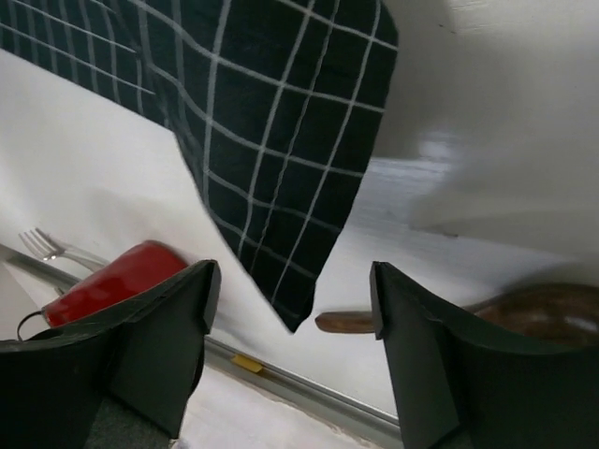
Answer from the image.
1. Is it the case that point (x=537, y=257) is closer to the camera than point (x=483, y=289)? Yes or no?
yes
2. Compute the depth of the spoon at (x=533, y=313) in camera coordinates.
approx. 13.4cm
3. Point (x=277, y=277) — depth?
approx. 11.2cm
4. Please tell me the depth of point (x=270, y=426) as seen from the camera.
approx. 38.6cm
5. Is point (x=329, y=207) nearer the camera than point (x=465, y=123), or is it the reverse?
point (x=329, y=207)
